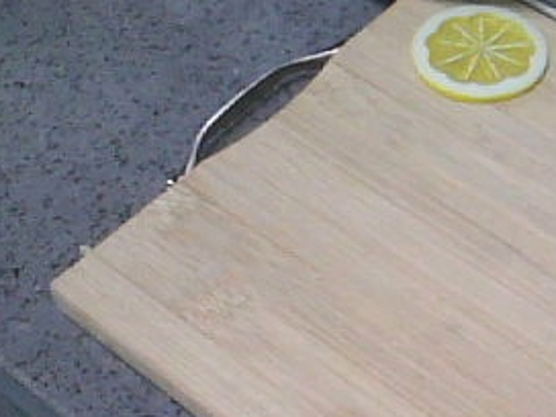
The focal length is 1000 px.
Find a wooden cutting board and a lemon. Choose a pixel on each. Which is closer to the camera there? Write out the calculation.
Wooden cutting board: pixel (434, 303), depth ≈ 36.4 cm
Lemon: pixel (475, 52), depth ≈ 43.2 cm
Depths: 36.4 < 43.2
Closer to the camera: wooden cutting board
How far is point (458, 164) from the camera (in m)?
0.40
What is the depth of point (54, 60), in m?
0.45
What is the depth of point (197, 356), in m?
0.35
